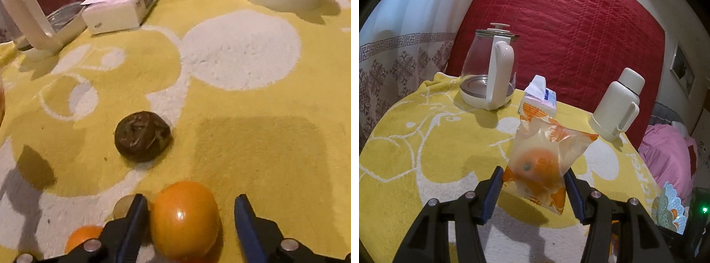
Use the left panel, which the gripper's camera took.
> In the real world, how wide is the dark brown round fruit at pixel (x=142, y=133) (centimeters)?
4.0 centimeters
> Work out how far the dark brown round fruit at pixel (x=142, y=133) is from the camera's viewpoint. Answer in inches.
6.4 inches
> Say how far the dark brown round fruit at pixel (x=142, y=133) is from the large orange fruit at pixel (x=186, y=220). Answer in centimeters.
7.7 centimeters
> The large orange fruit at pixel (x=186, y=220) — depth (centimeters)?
10.8 centimeters
